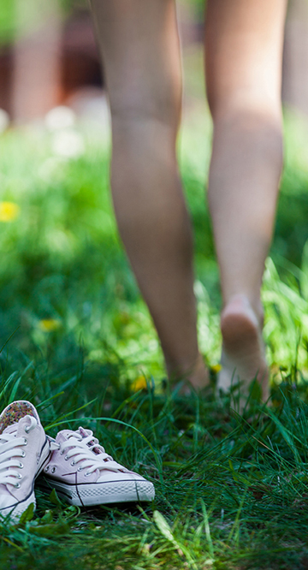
**Would the white canvas sneaker near <91, 472> make it through a 0.084 metres-wide passage?**
nope

**Depth reading at the shoe sole near <102, 491>? Tell me briefly.**
Depth: 1.67 metres.

